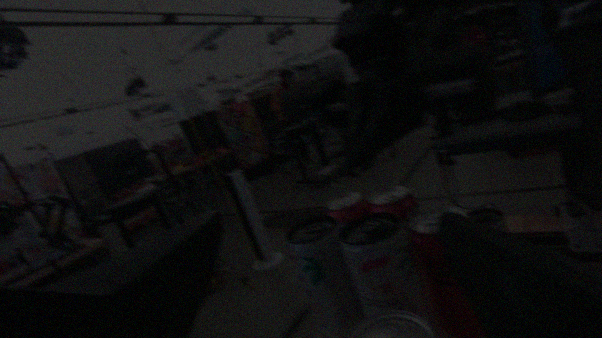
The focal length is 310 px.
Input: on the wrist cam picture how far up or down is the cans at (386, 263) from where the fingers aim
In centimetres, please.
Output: 9.3 cm down
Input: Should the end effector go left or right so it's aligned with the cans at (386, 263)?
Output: right
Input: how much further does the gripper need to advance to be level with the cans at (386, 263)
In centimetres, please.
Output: about 10.2 cm
